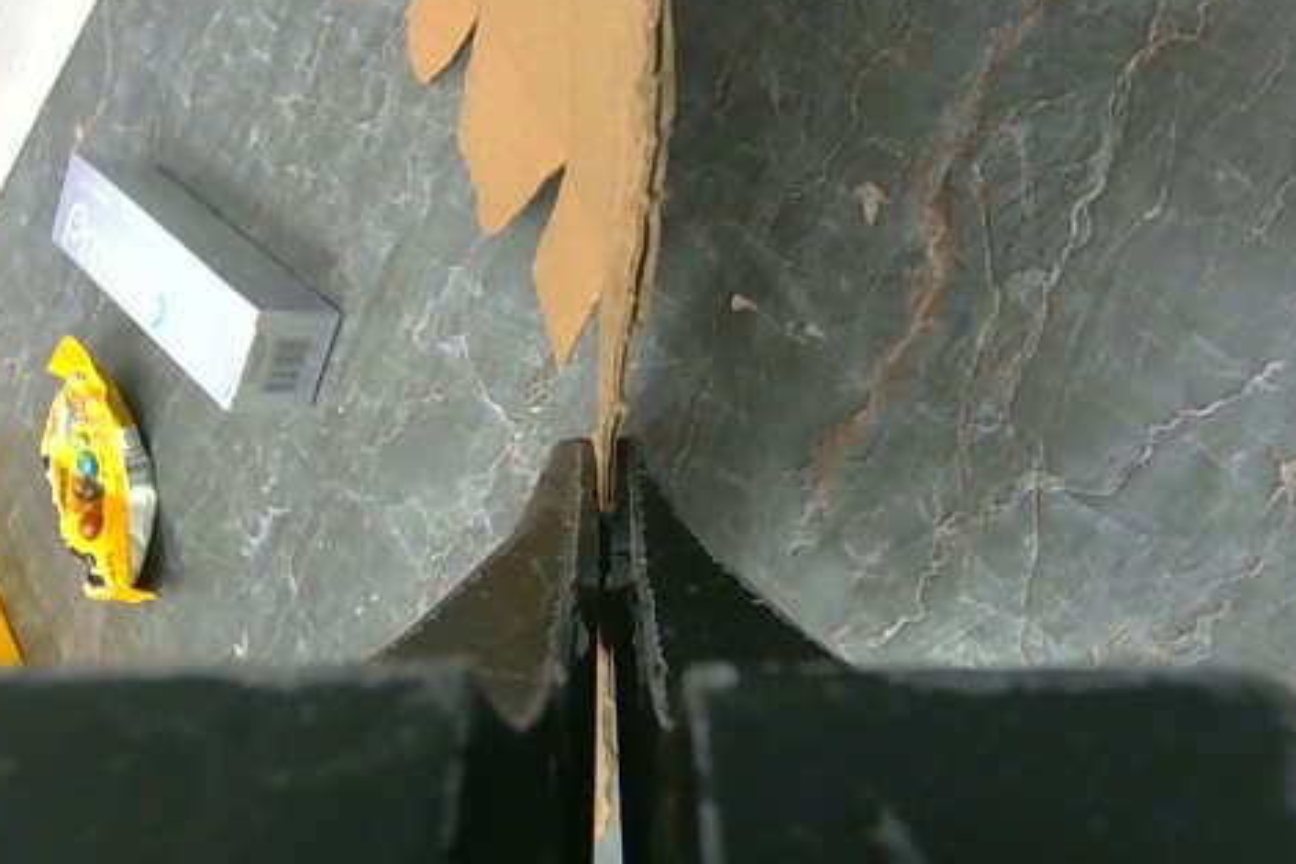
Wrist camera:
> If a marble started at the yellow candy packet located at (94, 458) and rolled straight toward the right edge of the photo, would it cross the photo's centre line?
yes
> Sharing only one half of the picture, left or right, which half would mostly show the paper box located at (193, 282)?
left
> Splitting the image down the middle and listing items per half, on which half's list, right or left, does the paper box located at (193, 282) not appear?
right
